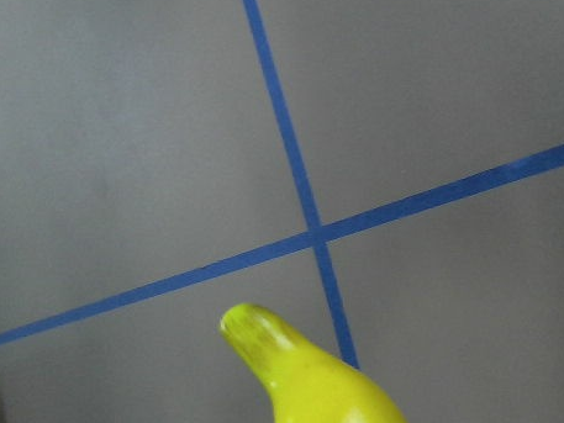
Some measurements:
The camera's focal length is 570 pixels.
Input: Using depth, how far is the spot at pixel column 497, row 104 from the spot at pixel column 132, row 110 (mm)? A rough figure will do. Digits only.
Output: 290
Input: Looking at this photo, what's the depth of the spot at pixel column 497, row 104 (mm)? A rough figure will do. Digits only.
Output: 298
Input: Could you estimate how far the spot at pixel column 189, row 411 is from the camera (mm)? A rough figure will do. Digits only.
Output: 426
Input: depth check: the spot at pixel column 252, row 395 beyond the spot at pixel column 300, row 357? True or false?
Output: true
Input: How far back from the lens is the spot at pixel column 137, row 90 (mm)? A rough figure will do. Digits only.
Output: 462
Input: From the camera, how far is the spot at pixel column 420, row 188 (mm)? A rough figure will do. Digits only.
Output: 322
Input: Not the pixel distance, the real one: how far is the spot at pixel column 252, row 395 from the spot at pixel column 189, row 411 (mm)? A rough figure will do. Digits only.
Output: 63
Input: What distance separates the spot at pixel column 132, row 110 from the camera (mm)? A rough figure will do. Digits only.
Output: 466
